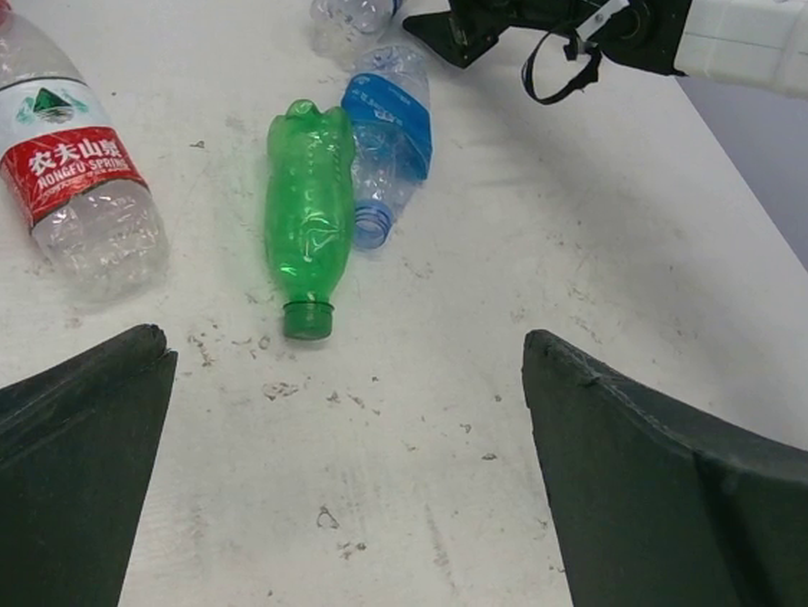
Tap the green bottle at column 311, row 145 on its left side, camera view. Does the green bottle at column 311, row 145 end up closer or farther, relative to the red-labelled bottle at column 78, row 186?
Farther.
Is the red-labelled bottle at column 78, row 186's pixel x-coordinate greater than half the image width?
No.
